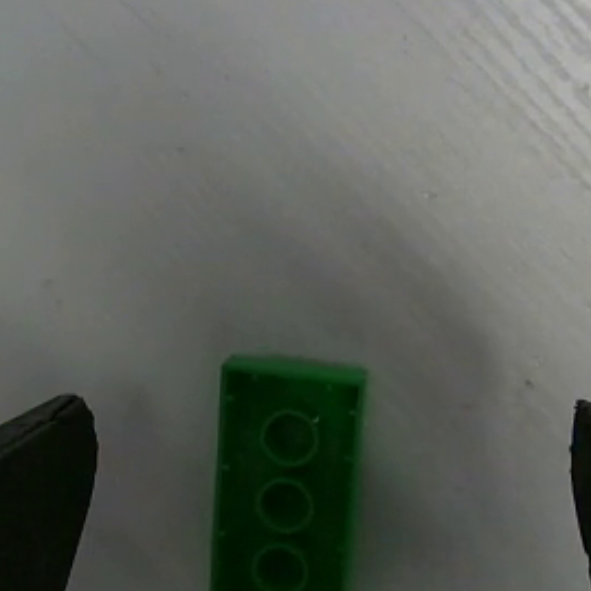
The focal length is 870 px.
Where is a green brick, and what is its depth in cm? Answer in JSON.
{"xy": [291, 414], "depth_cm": 19.0}
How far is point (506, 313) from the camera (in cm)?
19.0
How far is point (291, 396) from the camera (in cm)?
18.9
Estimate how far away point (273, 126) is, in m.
0.187
